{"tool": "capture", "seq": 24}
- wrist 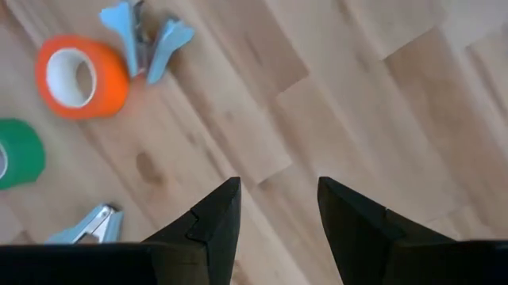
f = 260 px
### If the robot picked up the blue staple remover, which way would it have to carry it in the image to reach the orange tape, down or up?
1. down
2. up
2

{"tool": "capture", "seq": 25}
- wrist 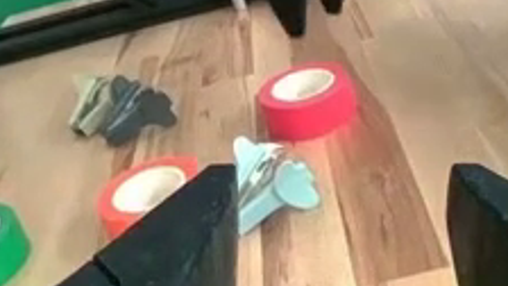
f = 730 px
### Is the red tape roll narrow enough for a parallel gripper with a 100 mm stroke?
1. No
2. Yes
2

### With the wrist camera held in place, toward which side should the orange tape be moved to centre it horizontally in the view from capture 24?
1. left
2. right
2

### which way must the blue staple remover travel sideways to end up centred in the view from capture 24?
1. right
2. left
1

